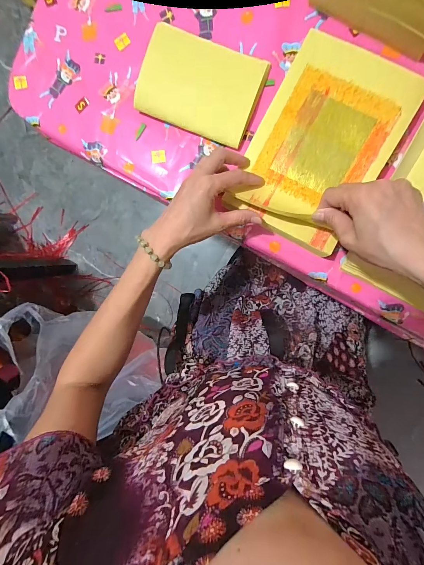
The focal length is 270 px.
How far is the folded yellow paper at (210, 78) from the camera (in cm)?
38.5
